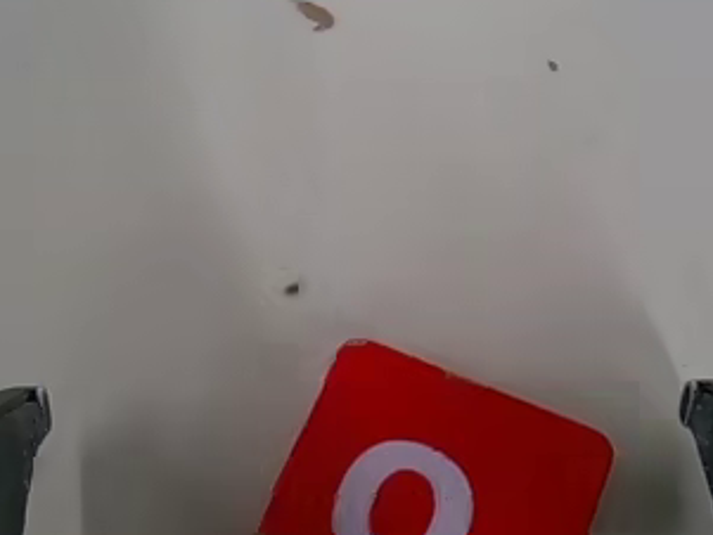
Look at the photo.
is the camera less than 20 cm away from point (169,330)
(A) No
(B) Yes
B
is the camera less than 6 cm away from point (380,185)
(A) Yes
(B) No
B
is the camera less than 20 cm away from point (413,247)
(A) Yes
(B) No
A
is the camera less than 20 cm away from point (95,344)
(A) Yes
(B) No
A
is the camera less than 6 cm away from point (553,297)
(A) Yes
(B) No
B
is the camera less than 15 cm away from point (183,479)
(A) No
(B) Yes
B
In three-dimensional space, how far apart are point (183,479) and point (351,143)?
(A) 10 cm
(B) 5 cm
B
